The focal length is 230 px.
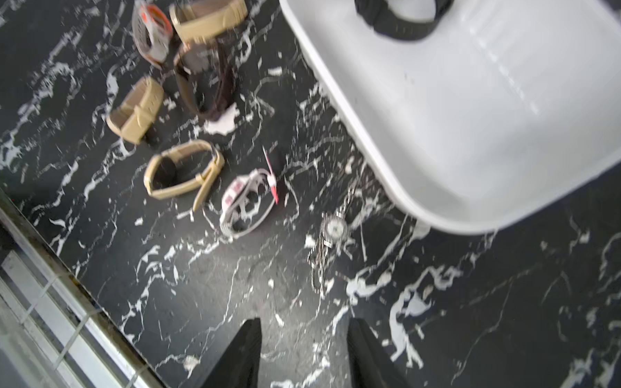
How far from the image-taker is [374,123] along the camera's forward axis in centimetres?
22.4

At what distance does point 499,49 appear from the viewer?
8.37 inches

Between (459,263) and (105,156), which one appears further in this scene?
(105,156)

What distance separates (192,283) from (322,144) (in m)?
0.180

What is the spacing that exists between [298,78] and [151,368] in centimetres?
30.7

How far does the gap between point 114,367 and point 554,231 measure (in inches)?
16.26

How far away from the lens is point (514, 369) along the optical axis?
184 millimetres

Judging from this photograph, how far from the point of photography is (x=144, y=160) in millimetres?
252

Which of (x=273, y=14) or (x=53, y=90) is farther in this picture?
(x=53, y=90)

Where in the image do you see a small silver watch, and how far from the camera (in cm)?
[335,226], 21.6 cm

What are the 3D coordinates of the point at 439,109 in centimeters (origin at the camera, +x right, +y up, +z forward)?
(11.9, 7.2, 21.7)

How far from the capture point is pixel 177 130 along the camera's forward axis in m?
0.252

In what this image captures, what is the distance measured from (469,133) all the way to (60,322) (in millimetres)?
439

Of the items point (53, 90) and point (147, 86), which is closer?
point (147, 86)

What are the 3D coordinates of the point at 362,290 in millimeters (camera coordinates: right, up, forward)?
(45, -80, 206)

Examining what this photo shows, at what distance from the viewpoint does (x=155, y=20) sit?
245 millimetres

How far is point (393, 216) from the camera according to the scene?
0.211 m

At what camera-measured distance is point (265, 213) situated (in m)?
0.219
